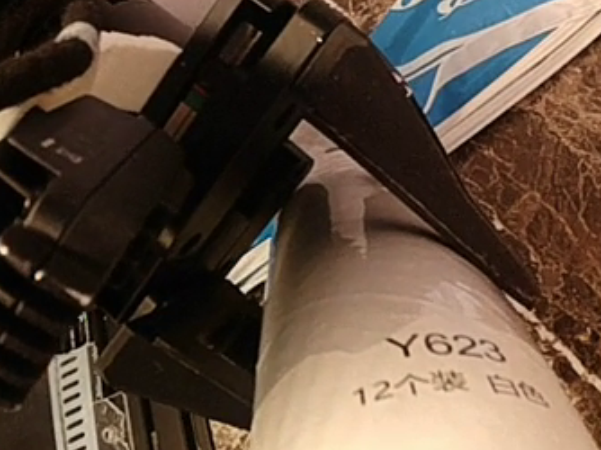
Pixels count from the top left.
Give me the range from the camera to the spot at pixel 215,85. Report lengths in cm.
Roughly 13.8cm

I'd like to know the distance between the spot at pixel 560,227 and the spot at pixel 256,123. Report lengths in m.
Roughly 0.278m

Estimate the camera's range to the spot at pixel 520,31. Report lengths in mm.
Roughly 416mm

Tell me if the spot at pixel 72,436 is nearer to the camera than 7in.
Nope

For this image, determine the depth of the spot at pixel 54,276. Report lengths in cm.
Roughly 6.4cm

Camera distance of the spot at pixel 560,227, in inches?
Roughly 14.0in

